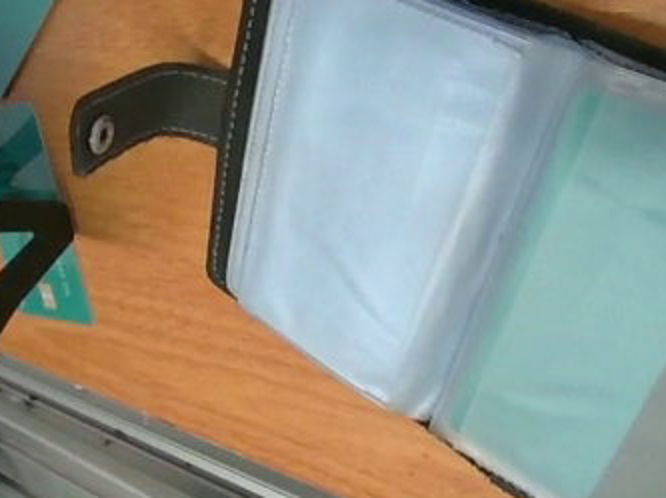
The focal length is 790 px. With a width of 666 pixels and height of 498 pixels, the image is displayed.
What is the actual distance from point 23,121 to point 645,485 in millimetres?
222

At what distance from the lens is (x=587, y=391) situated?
0.167 metres

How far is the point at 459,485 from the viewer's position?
21.1cm

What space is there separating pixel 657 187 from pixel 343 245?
2.70 inches

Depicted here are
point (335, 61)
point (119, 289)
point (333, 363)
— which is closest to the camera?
point (335, 61)

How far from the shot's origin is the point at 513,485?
0.618ft

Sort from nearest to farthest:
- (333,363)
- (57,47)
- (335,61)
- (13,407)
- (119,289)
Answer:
(335,61)
(333,363)
(57,47)
(119,289)
(13,407)

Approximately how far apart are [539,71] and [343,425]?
11.8 centimetres

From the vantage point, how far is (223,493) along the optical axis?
302 mm

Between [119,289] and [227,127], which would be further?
[119,289]

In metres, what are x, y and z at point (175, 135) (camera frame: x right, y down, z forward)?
(-0.044, -0.032, 0.217)

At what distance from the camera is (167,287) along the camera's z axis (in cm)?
25.4

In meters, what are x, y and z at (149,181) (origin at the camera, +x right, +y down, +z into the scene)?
(-0.057, -0.021, 0.242)

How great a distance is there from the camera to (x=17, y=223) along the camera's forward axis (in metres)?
0.244

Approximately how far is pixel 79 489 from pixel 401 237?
0.234 meters

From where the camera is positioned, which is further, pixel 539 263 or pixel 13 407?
pixel 13 407

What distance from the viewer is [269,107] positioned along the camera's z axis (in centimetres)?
19.1

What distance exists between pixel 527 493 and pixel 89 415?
22.1 cm

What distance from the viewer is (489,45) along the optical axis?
0.154 metres

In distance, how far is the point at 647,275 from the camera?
15.3 centimetres

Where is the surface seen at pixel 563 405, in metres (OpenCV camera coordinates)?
(0.048, 0.033, 0.171)
